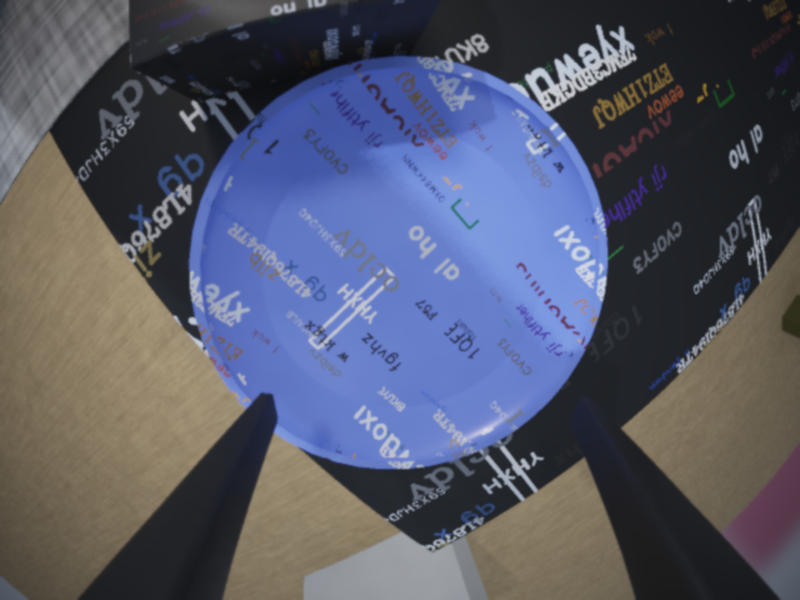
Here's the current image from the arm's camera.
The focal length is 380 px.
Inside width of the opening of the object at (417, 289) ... 15.7 centimetres
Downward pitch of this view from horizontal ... 71°
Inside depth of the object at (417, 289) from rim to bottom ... 1.4 centimetres
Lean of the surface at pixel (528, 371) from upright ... 60°
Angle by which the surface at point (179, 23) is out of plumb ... 90°
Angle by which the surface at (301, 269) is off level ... 0°
